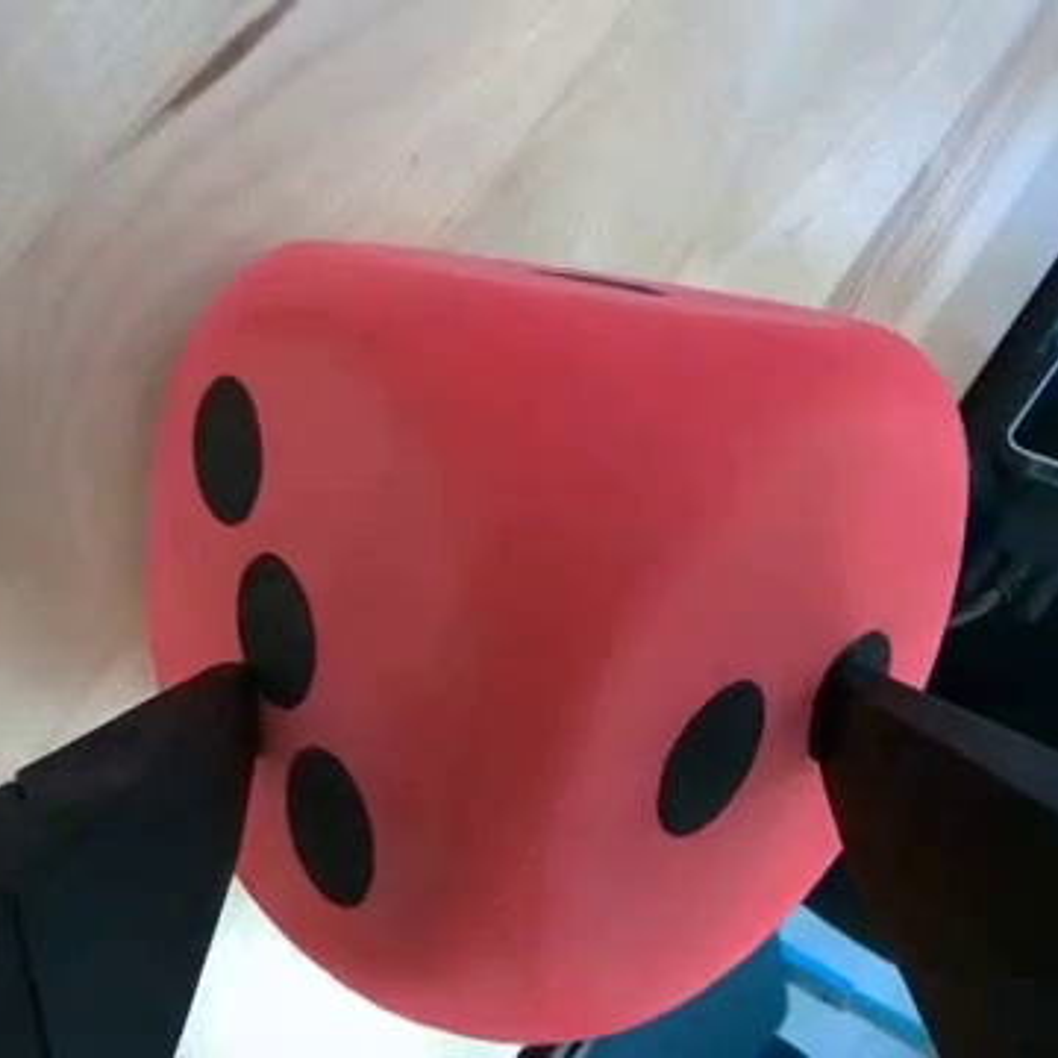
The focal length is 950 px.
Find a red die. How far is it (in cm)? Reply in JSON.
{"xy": [556, 501], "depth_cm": 8.2}
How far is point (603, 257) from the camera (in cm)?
16.9
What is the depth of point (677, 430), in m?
0.083
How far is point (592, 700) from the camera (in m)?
0.082
